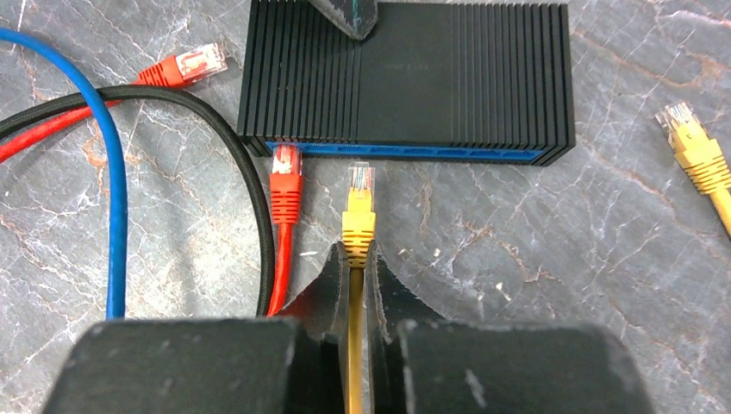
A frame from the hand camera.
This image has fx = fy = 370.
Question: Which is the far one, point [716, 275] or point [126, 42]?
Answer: point [126, 42]

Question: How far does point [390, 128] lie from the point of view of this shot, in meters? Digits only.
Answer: 0.154

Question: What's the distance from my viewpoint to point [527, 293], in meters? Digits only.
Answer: 0.166

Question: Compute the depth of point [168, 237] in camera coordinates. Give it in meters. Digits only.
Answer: 0.175

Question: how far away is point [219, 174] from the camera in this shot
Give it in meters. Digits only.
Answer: 0.179

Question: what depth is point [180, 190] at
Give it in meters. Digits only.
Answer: 0.178

